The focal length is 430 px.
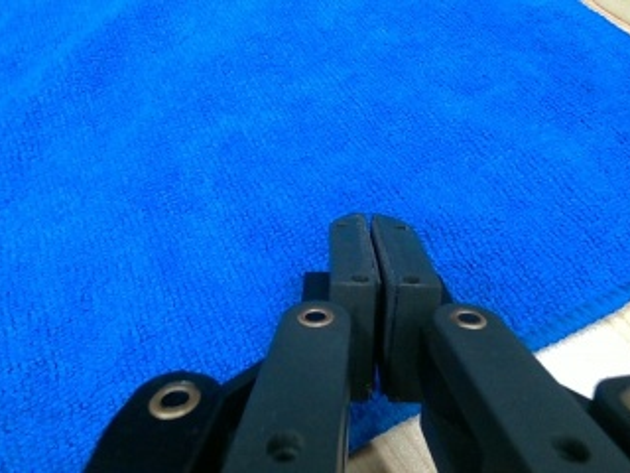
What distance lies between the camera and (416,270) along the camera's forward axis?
78 mm

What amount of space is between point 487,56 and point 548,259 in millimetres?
82

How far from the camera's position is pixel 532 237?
0.118 metres

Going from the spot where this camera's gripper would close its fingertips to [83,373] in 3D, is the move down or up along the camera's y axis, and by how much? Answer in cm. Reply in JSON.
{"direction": "down", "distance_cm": 2.3}

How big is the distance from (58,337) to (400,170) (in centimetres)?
10.0

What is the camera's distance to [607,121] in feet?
0.447

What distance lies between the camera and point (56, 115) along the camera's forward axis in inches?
5.85

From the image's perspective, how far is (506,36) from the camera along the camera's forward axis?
15.9cm

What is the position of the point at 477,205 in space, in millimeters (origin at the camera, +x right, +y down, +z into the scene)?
(48, -9, 124)

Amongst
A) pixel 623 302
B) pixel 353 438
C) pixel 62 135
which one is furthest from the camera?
pixel 62 135

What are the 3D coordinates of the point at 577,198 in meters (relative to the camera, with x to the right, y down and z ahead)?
(0.078, -0.011, 0.123)

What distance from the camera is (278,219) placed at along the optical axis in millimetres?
114

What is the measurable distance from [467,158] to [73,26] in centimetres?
15.9

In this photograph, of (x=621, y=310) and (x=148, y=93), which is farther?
(x=148, y=93)

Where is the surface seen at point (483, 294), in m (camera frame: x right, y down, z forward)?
(0.038, 0.013, 0.094)

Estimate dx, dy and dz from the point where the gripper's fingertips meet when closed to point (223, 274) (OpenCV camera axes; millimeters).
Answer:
(-37, 3, 0)

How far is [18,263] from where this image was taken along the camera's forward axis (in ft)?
0.347

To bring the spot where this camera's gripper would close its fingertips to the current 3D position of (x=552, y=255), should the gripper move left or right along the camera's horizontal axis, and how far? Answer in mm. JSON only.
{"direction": "right", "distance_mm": 52}

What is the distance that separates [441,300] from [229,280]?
5.3 cm

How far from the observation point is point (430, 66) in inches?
6.01

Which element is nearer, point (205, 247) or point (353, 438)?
point (353, 438)

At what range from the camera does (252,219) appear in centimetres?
12.4

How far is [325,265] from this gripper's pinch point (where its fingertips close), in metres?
0.017

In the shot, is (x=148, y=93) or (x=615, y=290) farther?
(x=148, y=93)

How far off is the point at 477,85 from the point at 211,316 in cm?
11.8

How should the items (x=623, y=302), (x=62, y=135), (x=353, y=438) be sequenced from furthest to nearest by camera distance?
(x=62, y=135), (x=623, y=302), (x=353, y=438)

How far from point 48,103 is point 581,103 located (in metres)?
0.183
